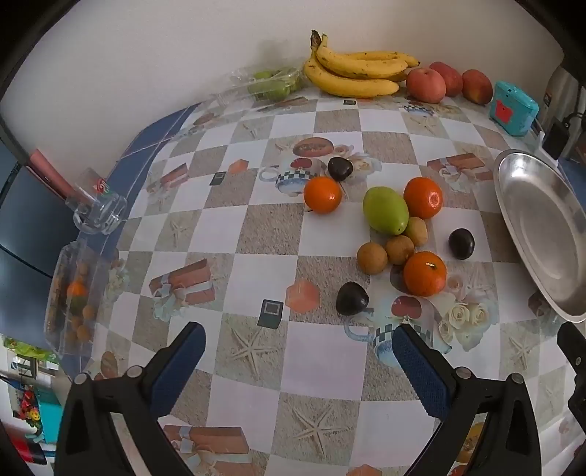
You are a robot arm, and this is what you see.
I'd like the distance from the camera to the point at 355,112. 27.9 centimeters
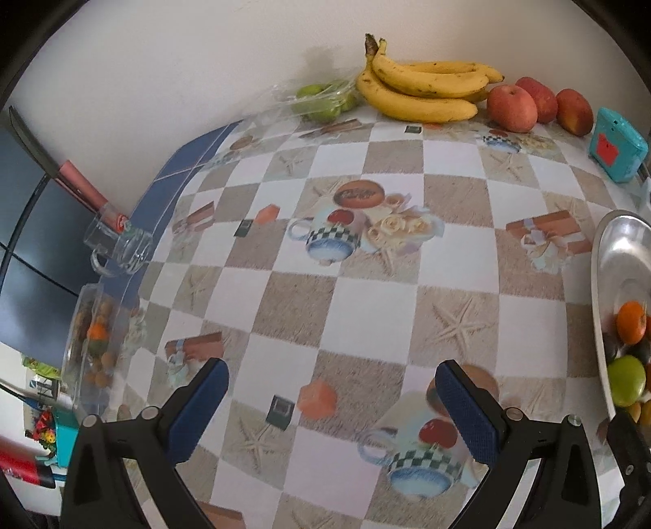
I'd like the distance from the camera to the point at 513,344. 14.0 centimeters
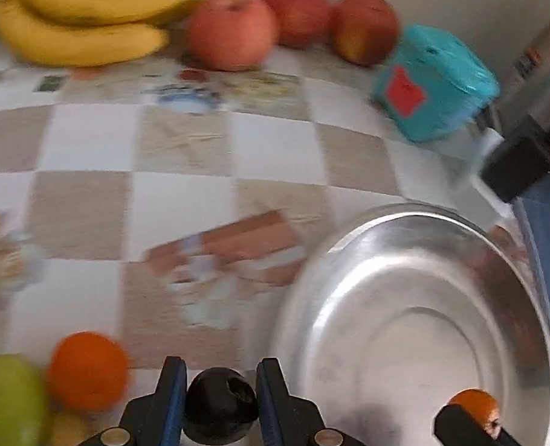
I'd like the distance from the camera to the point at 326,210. 25.0 centimeters
